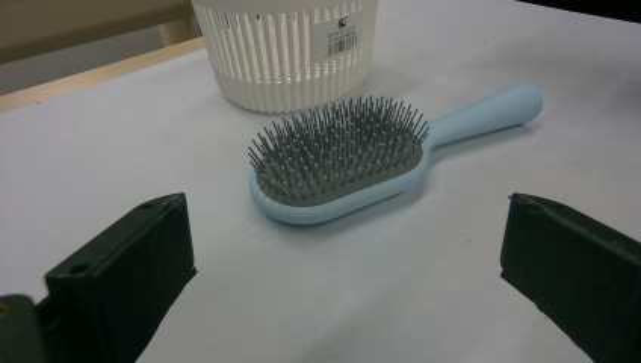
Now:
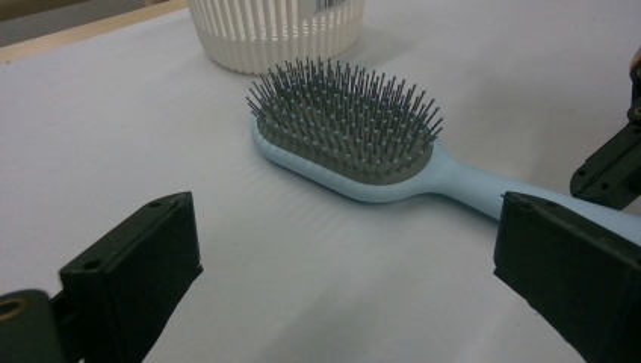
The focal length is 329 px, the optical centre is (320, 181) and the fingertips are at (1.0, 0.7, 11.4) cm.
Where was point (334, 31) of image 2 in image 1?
[344, 72]
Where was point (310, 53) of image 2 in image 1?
[322, 94]
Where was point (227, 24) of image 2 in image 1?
[242, 65]
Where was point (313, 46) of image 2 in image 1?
[325, 86]
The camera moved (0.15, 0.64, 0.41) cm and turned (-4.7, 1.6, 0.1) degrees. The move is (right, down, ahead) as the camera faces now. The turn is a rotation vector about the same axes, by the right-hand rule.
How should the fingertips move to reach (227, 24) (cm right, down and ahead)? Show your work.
Match in image 1: (242, 65)
Lens distortion: small
With the camera's turn undone = (242, 65) rotated by (4.7, -1.6, -0.1) degrees = (229, 33)
Shift in y = 33 − 24 = 9 px, too small to triangulate
Depth by eye ≈ 23.9 cm
Right of the camera = (x − centre x) × depth / focal length = (227 − 320) × 23.9 / 329 = -6.8 cm
Down from the camera = (y − centre y) × depth / focal length = (24 − 181) × 23.9 / 329 = -11.4 cm
Offset = (right, down, depth) − fingertips = (-6.8, -11.4, 23.9) − (1.0, 0.7, 11.4) = (-7.8, -12.1, 12.5) cm
Would closing now pinch that exact spot? no
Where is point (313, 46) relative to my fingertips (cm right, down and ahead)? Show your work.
Match in image 1: (325, 86)
Lens distortion: small
With the camera's turn undone = (325, 86) rotated by (4.7, -1.6, -0.1) degrees = (316, 56)
Shift in y = 56 − 46 = 10 px
Pixels from centre = 56 − 181 = -125 px
Depth = (focal length × move down − pixels from centre × move ahead) / shift = (329 × 0.64 − (-125) × 0.41) / 10 = (210.56 − (-51.25)) / 10 = 261.81 / 10 = 26.2 cm
Right of the camera ≈ -0.6 cm
Down from the camera ≈ -10.9 cm
Offset = (right, down, depth) − fingertips = (-0.6, -10.9, 26.2) − (1.0, 0.7, 11.4) = (-1.6, -11.6, 14.8) cm
Would closing now pinch that exact spot? no
